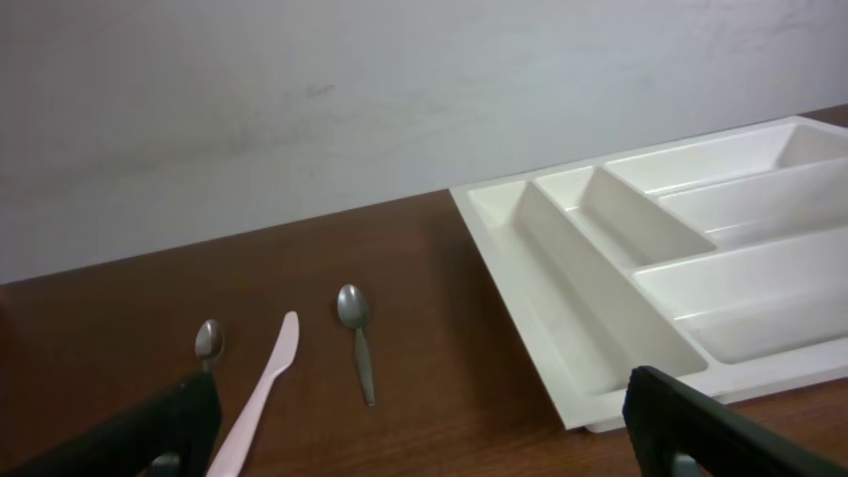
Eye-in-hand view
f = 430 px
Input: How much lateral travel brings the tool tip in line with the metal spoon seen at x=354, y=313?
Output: left by 6.4 centimeters
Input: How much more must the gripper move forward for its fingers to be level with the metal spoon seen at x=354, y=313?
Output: approx. 25.2 centimeters
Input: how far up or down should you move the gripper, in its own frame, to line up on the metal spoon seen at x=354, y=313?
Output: down by 16.1 centimeters
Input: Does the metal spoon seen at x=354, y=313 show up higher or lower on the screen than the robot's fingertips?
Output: higher
